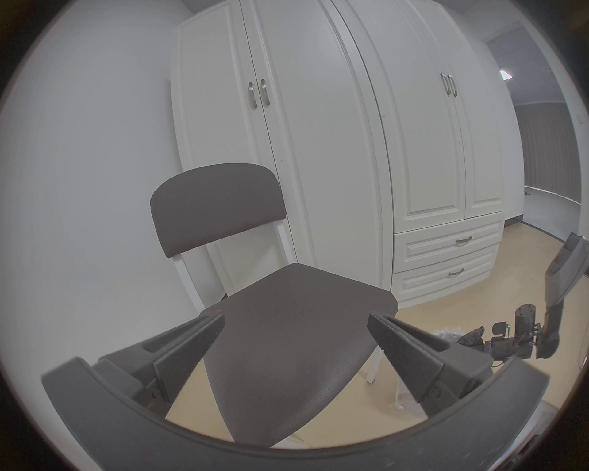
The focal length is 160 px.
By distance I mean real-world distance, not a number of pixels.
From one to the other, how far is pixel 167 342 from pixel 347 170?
587mm

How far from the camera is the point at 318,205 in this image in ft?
1.846

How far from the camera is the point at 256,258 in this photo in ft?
2.130

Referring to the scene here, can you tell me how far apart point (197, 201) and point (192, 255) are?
582 mm

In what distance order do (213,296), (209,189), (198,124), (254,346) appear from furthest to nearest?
(213,296)
(198,124)
(209,189)
(254,346)

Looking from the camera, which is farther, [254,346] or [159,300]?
[159,300]

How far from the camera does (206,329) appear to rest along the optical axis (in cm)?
7.1

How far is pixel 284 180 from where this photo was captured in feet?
1.779

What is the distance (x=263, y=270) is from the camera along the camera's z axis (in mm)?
666

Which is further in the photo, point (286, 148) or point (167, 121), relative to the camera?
point (167, 121)

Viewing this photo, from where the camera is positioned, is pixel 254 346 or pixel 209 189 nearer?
pixel 254 346

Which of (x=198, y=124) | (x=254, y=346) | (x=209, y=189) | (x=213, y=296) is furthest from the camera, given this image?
(x=213, y=296)

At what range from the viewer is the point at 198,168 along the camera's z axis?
367 mm

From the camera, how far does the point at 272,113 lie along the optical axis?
0.466 meters

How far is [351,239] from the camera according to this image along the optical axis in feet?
1.942

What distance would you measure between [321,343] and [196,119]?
2.688ft

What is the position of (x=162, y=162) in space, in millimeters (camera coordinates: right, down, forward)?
(-681, -379, 629)

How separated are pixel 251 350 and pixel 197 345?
0.775 ft

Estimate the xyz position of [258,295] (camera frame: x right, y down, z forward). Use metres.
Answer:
(-0.095, 0.159, 0.409)

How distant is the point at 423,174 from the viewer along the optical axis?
0.476m

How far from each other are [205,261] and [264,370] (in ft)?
2.741

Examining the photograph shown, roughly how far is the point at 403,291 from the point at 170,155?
4.589 ft

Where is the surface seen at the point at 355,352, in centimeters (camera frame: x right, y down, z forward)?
(9.6, 18.3, 20.5)
